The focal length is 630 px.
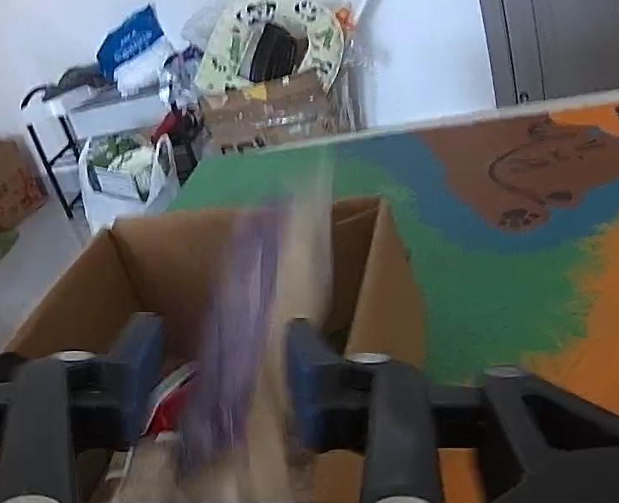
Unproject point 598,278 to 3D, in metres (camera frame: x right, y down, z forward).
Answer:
(0.172, 0.019, 0.350)

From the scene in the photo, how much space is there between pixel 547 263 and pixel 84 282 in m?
0.269

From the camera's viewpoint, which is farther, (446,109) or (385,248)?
(446,109)

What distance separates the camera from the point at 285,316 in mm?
131

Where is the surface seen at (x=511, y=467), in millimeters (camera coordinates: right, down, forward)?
(26, 27, 73)

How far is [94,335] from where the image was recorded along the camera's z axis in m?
0.309

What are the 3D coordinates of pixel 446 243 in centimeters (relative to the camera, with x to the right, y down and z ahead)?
(9.2, -0.4, 42.1)

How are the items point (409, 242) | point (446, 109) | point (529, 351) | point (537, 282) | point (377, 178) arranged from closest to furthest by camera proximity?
1. point (529, 351)
2. point (537, 282)
3. point (409, 242)
4. point (377, 178)
5. point (446, 109)

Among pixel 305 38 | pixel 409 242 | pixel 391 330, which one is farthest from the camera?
pixel 305 38

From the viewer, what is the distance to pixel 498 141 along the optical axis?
20.25 inches

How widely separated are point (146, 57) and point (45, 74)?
20.90 inches

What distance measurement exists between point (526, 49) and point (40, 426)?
200.3 cm

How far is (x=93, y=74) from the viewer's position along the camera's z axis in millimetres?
2037

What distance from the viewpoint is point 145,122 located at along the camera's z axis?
206.8 centimetres

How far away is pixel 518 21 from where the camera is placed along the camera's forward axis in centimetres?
178.4

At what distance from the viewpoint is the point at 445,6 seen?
1798 mm

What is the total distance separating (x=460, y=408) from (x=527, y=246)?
1.066 feet

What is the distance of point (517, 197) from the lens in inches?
17.35

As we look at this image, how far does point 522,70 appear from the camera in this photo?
73.66 inches

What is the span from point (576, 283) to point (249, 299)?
27.8 cm

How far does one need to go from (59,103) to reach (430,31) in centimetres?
125.6

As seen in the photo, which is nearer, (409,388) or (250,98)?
(409,388)

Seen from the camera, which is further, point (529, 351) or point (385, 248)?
point (529, 351)
